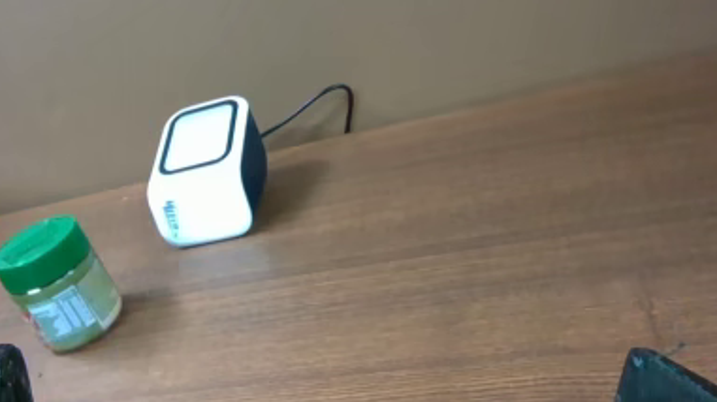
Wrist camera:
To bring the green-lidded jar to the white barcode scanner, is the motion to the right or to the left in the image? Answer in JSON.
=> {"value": "right"}
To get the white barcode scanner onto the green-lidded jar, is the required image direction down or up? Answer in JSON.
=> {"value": "down"}
